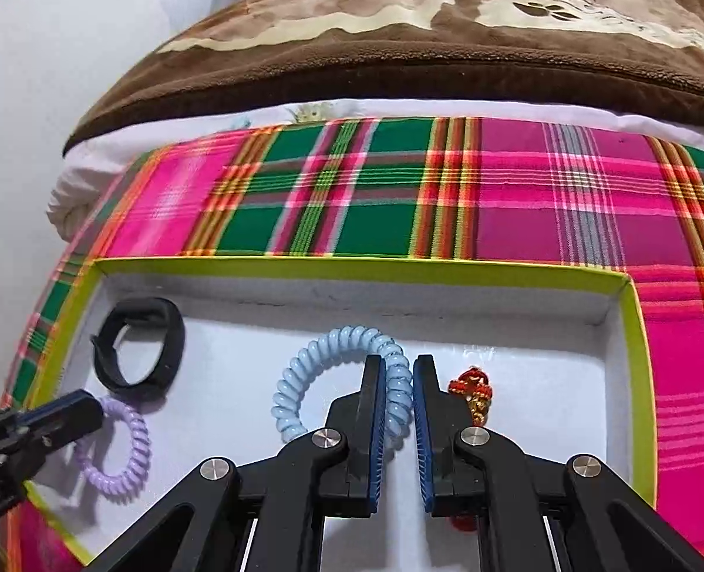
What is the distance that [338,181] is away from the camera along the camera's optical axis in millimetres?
200

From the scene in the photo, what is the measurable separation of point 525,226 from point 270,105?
333mm

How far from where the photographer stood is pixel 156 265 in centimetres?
16.7

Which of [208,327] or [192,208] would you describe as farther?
[192,208]

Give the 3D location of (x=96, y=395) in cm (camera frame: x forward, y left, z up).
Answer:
(16.9, 15.5, -6.5)

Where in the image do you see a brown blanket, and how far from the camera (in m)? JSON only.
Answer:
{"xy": [457, 35], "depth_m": 0.379}

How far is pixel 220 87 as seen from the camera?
38.6 cm

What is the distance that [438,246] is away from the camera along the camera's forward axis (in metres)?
0.16

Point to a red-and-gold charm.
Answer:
(471, 393)

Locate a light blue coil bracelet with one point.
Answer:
(327,358)

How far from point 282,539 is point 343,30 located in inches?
24.67

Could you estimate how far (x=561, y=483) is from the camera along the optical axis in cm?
6.1

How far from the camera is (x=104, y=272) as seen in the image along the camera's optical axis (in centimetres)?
18.9

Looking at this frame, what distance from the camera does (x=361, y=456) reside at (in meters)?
0.07

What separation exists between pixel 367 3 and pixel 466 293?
740mm

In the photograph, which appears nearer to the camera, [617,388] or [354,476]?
[354,476]

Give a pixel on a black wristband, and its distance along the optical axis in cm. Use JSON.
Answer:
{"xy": [140, 352], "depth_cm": 17.5}

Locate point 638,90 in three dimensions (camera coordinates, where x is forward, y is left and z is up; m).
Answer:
(0.212, -0.252, 0.178)

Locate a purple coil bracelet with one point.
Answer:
[123, 448]

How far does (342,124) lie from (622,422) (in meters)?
0.23

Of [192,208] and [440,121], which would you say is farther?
[192,208]

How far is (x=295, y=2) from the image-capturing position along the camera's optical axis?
2.252ft
